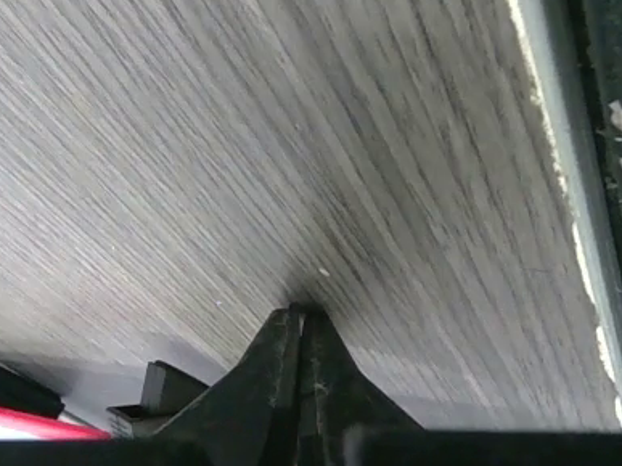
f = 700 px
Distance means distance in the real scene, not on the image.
* **distance between the point at (322, 296) and the point at (301, 203):** 31 mm
* **distance from camera to the point at (415, 40):** 76 mm
* **camera-nearest of the point at (34, 314) and the point at (333, 127):** the point at (333, 127)
* **the point at (415, 40) to the point at (34, 314) dist:** 180 mm
* **farther object (the point at (322, 296) | the point at (569, 180)):** the point at (322, 296)
* **depth reading for the point at (301, 203):** 111 mm
